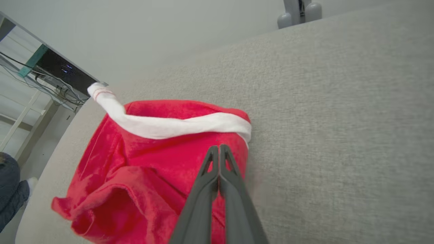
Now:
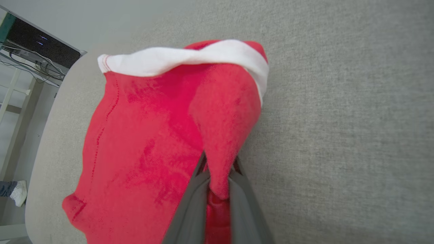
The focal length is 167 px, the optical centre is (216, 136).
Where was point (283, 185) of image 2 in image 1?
[264, 216]
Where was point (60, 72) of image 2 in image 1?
[77, 97]
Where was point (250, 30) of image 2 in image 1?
[245, 85]
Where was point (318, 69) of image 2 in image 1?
[295, 120]
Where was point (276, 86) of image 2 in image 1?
[263, 131]
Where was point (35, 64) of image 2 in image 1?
[56, 88]
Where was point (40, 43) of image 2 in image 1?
[65, 71]
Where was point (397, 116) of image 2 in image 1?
[355, 163]
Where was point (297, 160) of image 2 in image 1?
[276, 194]
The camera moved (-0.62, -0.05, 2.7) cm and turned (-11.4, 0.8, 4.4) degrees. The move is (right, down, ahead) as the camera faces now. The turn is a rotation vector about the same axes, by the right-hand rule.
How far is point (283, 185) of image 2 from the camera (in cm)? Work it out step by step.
Match in image 1: (264, 216)
Lens distortion: small
Corrected for the turn = (264, 216) rotated by (11.4, -0.8, -4.4) degrees = (263, 175)
Shift in x = 263 - 283 = -20 px
Pixels from centre = 263 - 216 = 47 px
Depth = (focal length * move right - pixels from centre * move ahead) / shift = (167 * (-0.62) - 47 * 2.7) / (-20) = (-103.54 - 126.9) / (-20) = -230.44 / (-20) = 11.5 cm
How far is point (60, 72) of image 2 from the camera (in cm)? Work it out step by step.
Match in image 1: (77, 97)
Lens distortion: too large to triangulate
Estimated depth: about 114.0 cm
